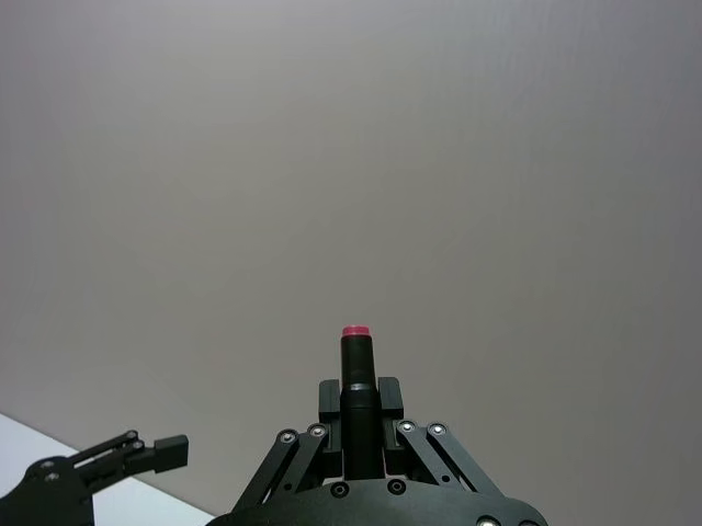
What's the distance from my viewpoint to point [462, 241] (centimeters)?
34.6 centimeters
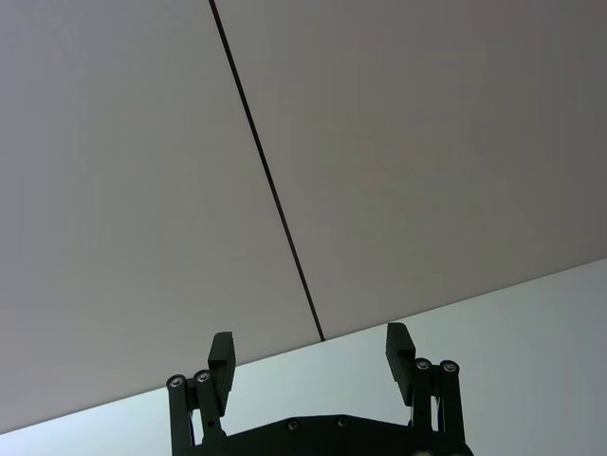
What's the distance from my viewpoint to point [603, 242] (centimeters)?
40.2 centimeters
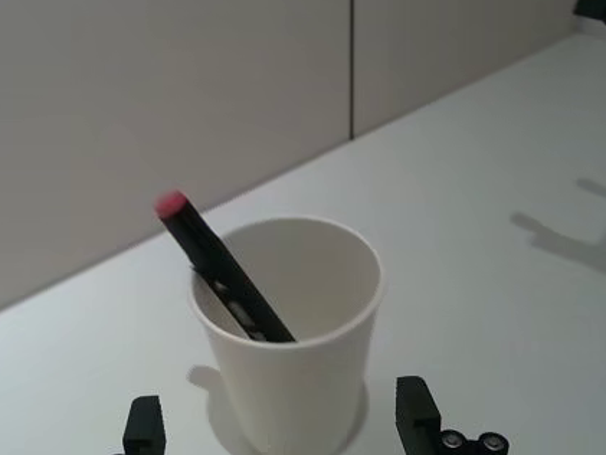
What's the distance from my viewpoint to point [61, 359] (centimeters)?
36.6 centimeters
